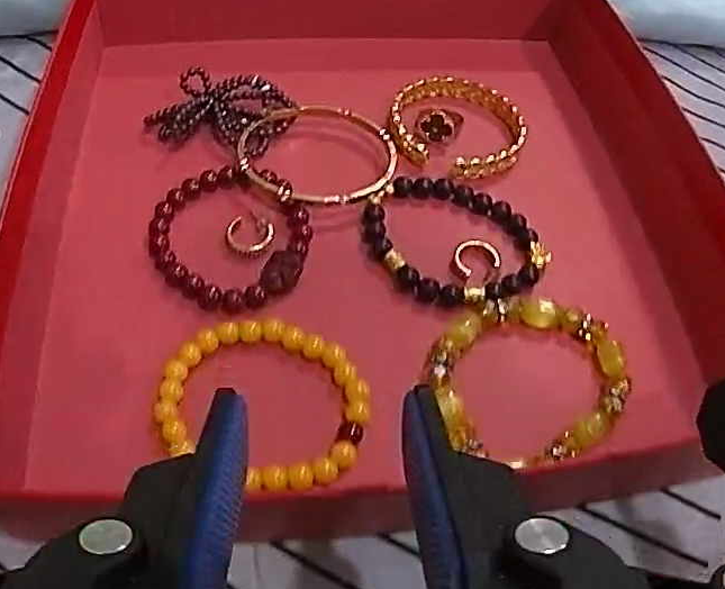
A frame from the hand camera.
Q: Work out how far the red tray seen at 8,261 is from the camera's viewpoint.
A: The estimated depth of the red tray seen at 8,261 from the camera is 185 mm.
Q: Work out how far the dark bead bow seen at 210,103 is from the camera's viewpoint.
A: The estimated depth of the dark bead bow seen at 210,103 from the camera is 270 mm.
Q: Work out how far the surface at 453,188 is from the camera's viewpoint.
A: The estimated depth of the surface at 453,188 from the camera is 263 mm.
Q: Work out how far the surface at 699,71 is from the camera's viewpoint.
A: The estimated depth of the surface at 699,71 from the camera is 336 mm.
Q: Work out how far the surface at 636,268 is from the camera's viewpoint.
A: The estimated depth of the surface at 636,268 from the camera is 253 mm.
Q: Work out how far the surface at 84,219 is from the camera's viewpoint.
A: The estimated depth of the surface at 84,219 from the camera is 243 mm.
